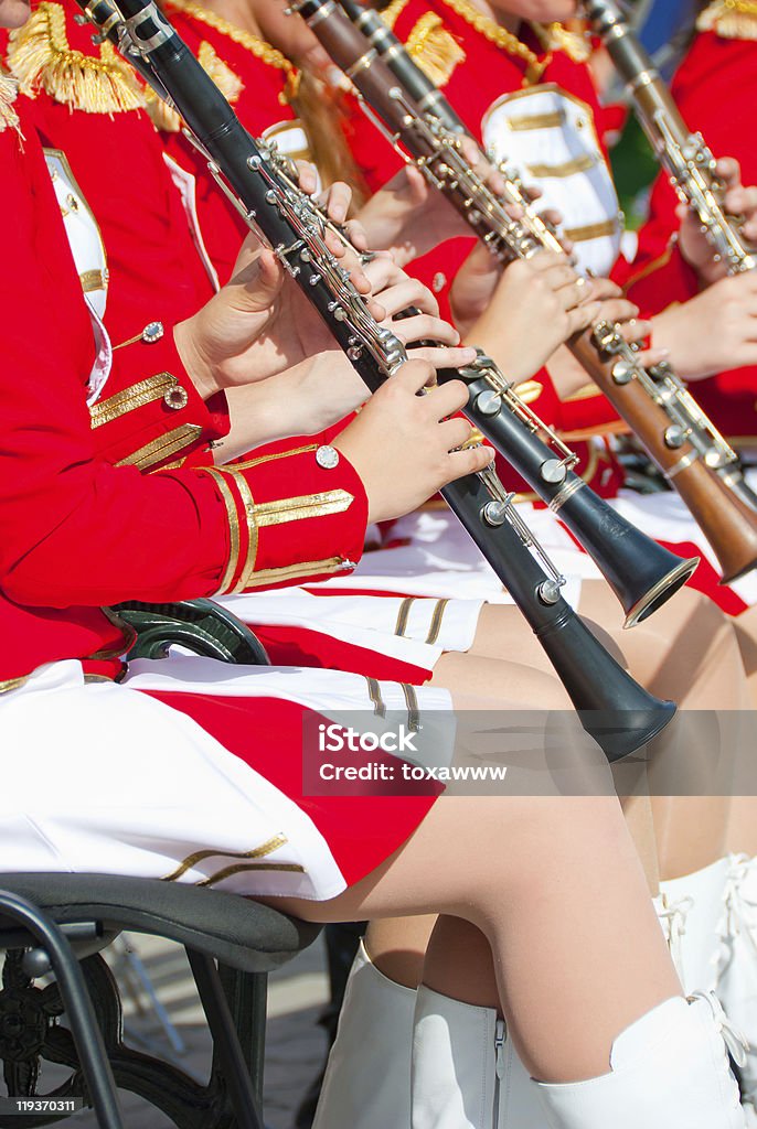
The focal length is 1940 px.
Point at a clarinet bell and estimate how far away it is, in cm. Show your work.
Pixel: (604, 690)
Edges: (551, 623), (646, 743)
Size in pixels = √((646 - 551)² + (743 - 623)²) = 153 px
Physical size ≈ 10.6 cm
Distance from the camera = focal length × physical size / size in pixels = 1940 × 10.6 / 153 = 134.4 cm
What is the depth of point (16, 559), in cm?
122.6
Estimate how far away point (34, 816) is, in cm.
120.0
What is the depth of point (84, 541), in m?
1.229
